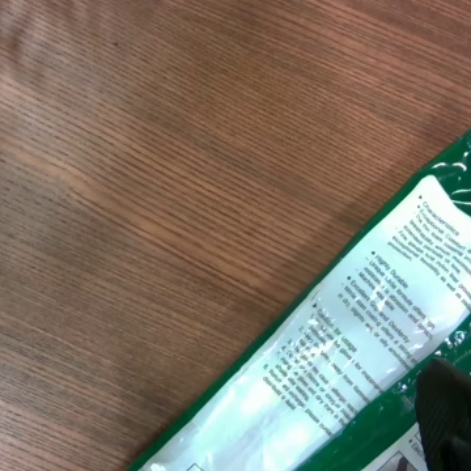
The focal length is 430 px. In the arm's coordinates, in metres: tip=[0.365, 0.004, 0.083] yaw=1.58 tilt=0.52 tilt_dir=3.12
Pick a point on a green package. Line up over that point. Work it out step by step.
Green package: at (470, 280)
Where the gripper would land: (189, 326)
Offset right in the picture ≈ 0.118 m
Offset up in the picture ≈ 0.022 m
Picture right, in the arm's axes = (cos(yaw), sin(yaw)) = (cos(1.58), sin(1.58)) = (-0.009, 1.000)
Picture up, in the arm's axes = (-sin(yaw), cos(yaw)) = (-1.000, -0.009)
Move = offset right · picture right + offset up · picture up = 0.118 · (-0.009, 1.000) + 0.022 · (-1.000, -0.009) = (-0.023, 0.118) m
Target = tip + move = (0.365, 0.004) + (-0.023, 0.118) = (0.342, 0.122) m
Distance to move = √((-0.023)² + 0.118²) = 0.120 m
Lined up to begin with (within 0.02 m)? 0.120 ≥ 0.02, so no
